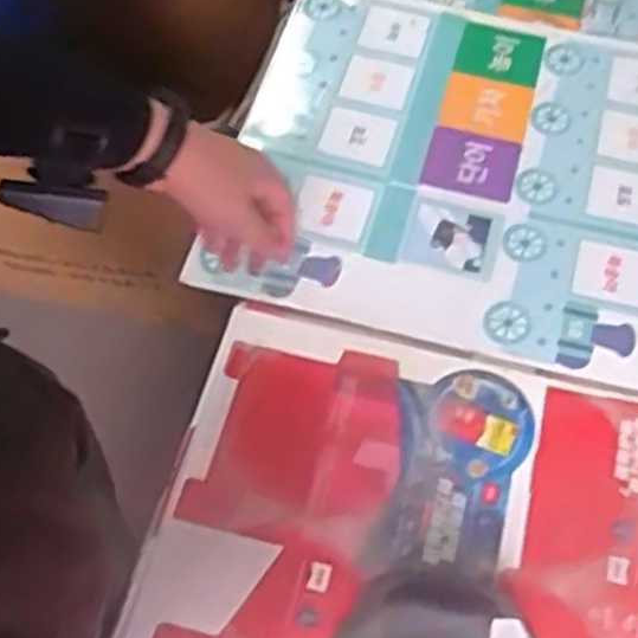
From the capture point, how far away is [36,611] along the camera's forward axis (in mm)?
500

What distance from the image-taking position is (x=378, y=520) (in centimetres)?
74.2

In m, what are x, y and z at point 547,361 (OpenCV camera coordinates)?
(0.195, 0.035, 0.791)

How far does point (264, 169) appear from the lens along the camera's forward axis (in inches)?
28.36

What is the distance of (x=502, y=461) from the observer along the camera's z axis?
0.76m

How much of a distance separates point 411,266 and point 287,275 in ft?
0.37

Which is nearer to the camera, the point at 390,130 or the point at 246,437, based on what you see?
the point at 246,437

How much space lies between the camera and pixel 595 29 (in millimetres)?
969

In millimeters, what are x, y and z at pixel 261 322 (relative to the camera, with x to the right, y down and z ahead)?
(-50, 2, 821)

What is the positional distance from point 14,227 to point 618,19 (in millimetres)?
941

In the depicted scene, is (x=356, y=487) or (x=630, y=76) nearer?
(x=356, y=487)

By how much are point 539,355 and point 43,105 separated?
0.45m

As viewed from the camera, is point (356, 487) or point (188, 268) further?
point (188, 268)

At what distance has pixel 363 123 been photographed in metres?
0.91

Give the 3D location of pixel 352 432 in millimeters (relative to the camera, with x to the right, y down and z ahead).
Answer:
(28, 92, 779)

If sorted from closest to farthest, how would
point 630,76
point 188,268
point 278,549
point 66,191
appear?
point 66,191 → point 278,549 → point 188,268 → point 630,76

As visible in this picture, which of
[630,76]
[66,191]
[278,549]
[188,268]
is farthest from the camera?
[630,76]

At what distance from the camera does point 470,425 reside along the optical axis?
2.550 ft

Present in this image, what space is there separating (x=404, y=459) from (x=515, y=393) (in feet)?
0.36

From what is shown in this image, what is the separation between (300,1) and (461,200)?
1.040 ft

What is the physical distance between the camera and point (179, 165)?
0.65 meters

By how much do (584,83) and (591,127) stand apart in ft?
0.18

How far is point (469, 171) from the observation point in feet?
2.92
